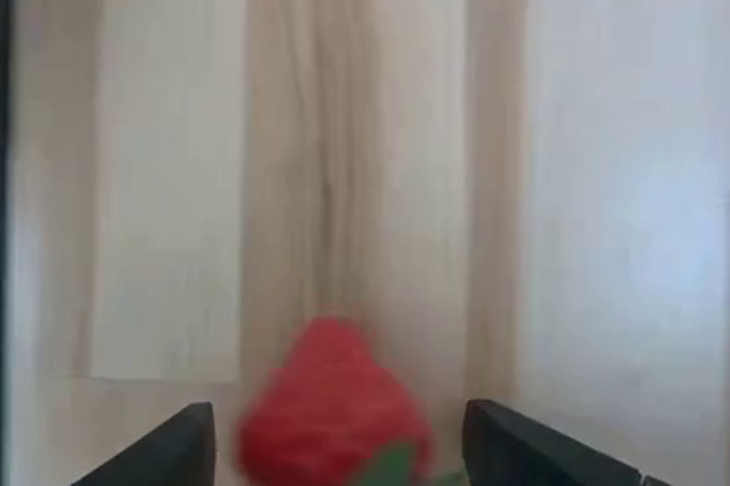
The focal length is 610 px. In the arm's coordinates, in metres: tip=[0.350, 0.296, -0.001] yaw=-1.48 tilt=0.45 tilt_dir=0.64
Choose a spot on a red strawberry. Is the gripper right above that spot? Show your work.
Red strawberry: pixel (333, 410)
Spot straight below the gripper: (343, 424)
Gap right in the image ≈ 0.000 m
Gap up in the image ≈ 0.004 m
Image right, in the arm's axes = (cos(yaw), sin(yaw)) = (cos(-1.48), sin(-1.48)) = (0.091, -0.996)
Image up, in the arm's axes = (-sin(yaw), cos(yaw)) = (0.996, 0.091)
Move = gap right · image right + gap up · image up = 0.000 · (0.091, -0.996) + 0.004 · (0.996, 0.091) = (0.004, 0.000) m
Goal = tip + move = (0.350, 0.296) + (0.004, 0.000) = (0.354, 0.296) m
Distance to move = √(0.004² + 0.000²) = 0.004 m
Lined up (within 0.02 m)? 0.004 < 0.02, so yes
